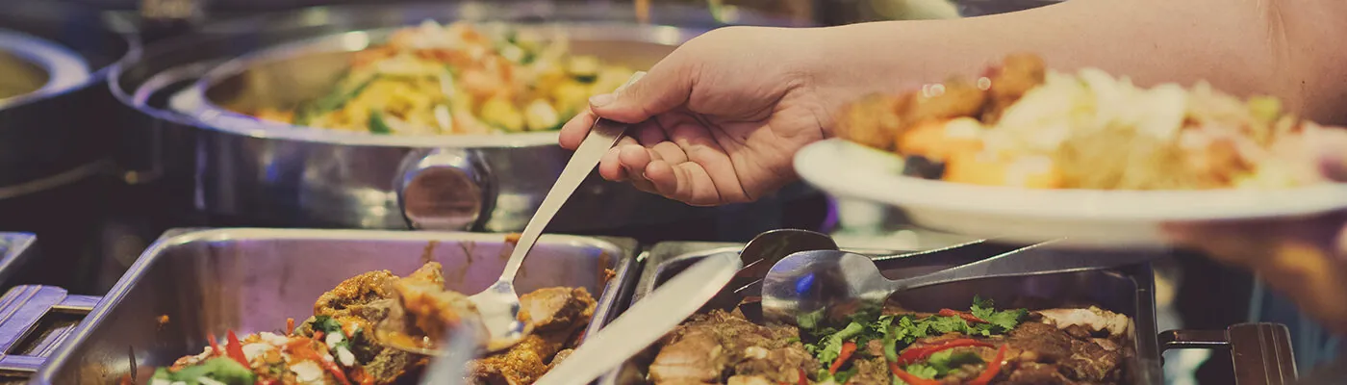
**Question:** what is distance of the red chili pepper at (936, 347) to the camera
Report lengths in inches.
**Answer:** 41.6 in

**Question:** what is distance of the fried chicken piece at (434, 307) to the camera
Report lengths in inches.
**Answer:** 39.8 in

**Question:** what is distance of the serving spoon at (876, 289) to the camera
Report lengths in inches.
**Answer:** 42.9 in

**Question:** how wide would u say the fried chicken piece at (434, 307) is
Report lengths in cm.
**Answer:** 4.2 cm

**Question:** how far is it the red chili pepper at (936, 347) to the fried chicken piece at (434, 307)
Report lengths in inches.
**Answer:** 12.0 in

